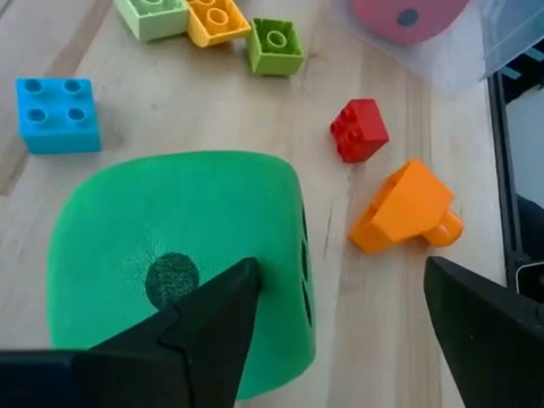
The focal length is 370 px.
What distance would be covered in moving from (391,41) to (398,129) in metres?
0.078

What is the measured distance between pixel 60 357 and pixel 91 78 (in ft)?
0.726

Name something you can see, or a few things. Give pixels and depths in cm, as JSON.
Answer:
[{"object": "red block", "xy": [358, 127], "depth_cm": 23.3}, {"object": "blue block", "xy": [59, 112], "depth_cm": 18.9}, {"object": "die", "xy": [177, 285], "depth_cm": 11.3}]

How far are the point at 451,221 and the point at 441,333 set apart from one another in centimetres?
16.0

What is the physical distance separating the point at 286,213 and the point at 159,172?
0.044m

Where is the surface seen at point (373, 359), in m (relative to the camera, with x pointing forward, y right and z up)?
(0.212, 0.060, -0.093)

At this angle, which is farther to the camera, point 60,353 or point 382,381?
point 382,381

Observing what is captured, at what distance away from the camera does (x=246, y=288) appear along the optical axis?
91mm

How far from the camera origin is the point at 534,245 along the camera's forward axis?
0.575 m

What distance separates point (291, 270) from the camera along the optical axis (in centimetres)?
11.2

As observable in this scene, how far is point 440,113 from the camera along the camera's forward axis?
30.7 centimetres

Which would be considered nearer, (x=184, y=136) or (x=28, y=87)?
(x=28, y=87)

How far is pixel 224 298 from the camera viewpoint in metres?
0.079

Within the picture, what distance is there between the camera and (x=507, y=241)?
27.7 cm

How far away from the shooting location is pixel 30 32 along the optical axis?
22.1 centimetres

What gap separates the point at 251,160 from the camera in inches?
4.88

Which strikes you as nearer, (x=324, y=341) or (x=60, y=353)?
(x=60, y=353)

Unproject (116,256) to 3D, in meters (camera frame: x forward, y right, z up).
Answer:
(0.118, -0.047, -0.016)
